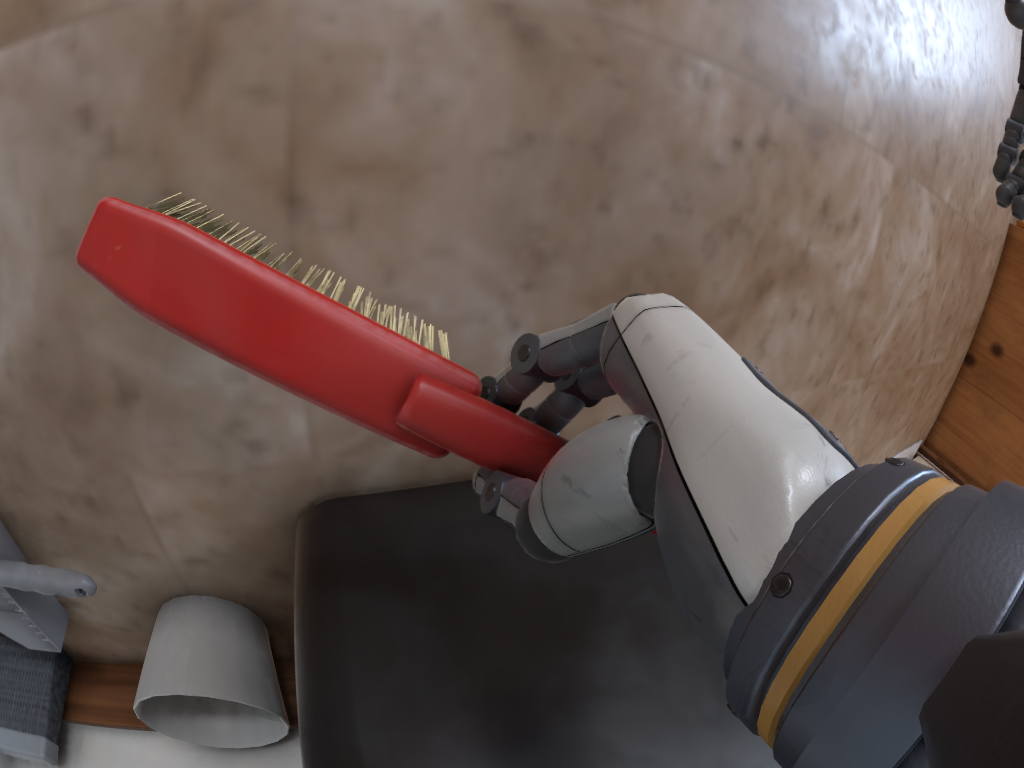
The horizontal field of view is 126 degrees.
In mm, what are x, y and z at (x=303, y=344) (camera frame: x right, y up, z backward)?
(-68, 13, -142)

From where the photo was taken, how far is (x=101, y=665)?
0.33 metres

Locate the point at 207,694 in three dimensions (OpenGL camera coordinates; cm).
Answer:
(-23.6, -24.1, -25.0)

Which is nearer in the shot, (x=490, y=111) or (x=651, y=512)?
(x=651, y=512)

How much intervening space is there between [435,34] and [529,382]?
199mm

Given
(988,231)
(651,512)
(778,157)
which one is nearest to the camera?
(651,512)

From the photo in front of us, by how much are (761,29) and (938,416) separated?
4.190 ft

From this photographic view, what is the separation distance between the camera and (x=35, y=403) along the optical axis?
20.3 cm

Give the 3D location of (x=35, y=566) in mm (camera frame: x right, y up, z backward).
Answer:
(-381, -146, -210)

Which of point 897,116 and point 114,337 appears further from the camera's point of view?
point 897,116

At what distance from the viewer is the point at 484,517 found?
0.33m

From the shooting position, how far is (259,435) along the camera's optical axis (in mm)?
287

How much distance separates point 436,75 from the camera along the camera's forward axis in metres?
0.22

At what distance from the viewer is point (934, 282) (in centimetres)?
55.1

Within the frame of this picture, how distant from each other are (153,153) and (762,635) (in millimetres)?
307

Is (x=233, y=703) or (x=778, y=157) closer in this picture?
(x=778, y=157)

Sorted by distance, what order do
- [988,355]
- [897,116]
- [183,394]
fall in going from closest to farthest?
[183,394]
[897,116]
[988,355]

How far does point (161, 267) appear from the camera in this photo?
12.0 centimetres

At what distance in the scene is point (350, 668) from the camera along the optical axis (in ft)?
0.69

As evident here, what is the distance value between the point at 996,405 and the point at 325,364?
147.2 centimetres

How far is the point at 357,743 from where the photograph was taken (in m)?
0.17

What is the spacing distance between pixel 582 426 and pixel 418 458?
139mm

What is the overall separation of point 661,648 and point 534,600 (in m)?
0.08
